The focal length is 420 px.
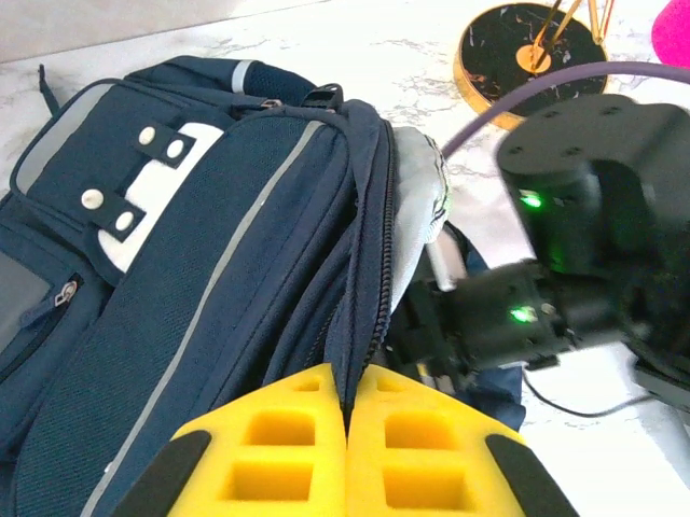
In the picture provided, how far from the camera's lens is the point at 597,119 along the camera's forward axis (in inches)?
6.77

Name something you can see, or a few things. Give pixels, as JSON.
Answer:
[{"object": "student bag", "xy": [205, 268]}]

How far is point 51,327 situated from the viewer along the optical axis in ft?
1.011

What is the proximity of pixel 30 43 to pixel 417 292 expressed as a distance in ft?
1.601

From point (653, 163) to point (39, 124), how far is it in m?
0.516

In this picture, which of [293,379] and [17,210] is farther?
[17,210]

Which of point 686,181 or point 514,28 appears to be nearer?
point 686,181

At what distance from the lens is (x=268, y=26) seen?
18.33 inches

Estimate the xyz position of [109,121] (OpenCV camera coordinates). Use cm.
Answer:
(-19.5, -11.3, 34.8)

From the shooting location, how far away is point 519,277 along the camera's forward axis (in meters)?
0.218

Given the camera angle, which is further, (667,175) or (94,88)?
(94,88)

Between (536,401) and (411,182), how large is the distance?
0.987 feet

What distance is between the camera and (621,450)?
0.334 meters

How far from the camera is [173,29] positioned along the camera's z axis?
0.463 m

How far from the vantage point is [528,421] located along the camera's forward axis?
34.0cm

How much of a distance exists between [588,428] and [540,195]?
264mm

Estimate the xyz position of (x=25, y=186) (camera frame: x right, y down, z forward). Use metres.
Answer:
(-0.256, -0.056, 0.336)

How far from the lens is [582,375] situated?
13.85 inches
